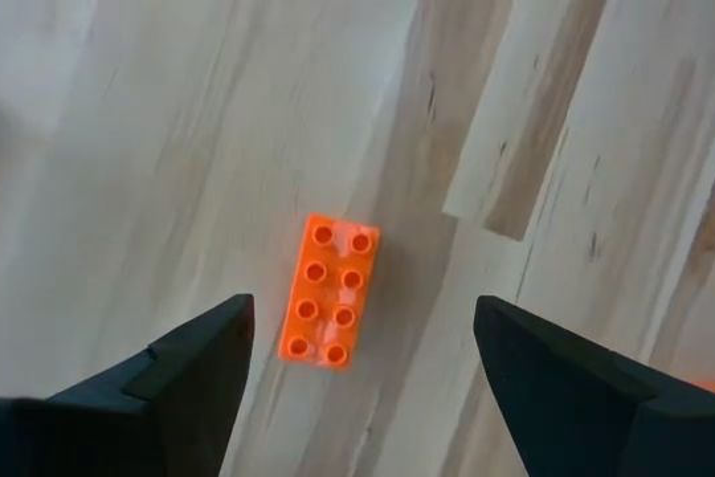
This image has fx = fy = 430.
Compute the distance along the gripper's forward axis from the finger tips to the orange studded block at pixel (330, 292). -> 0.069 m.
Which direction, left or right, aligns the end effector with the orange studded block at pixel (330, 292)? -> Left.
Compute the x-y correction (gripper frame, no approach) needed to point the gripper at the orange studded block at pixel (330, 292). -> Left 0.012 m, down 0.027 m.
